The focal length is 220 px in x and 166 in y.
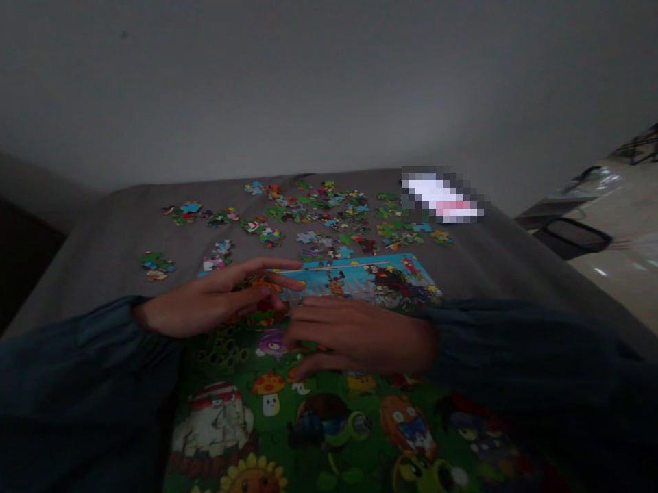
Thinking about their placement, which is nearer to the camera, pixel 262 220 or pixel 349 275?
pixel 349 275

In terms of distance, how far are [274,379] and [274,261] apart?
0.479ft

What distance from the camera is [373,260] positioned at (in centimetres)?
32.3

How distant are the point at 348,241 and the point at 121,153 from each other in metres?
0.492

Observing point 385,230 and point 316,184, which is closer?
point 385,230

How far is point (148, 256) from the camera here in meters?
0.274

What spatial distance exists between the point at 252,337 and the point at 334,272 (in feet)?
0.467

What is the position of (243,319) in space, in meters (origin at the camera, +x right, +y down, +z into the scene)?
(-0.097, 0.109, 0.235)

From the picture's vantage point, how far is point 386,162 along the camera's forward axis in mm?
498

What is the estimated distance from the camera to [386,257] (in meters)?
0.330

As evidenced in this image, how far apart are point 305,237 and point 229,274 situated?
0.560 ft

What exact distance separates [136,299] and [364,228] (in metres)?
0.312

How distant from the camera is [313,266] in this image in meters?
0.301

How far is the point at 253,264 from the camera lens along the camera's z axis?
0.201m

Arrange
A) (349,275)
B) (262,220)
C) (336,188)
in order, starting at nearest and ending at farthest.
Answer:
(349,275) < (262,220) < (336,188)

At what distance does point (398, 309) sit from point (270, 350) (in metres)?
0.157

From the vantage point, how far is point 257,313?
24.2cm

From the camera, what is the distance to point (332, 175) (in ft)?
1.518

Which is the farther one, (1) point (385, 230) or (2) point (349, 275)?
(1) point (385, 230)

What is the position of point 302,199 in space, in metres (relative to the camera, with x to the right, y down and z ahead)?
(-0.051, -0.115, 0.401)

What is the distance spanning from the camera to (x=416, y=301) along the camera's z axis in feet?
0.933

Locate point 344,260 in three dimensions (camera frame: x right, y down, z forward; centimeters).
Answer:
(1.9, 2.6, 31.7)

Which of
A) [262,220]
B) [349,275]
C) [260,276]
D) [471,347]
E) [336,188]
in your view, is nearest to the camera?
[471,347]
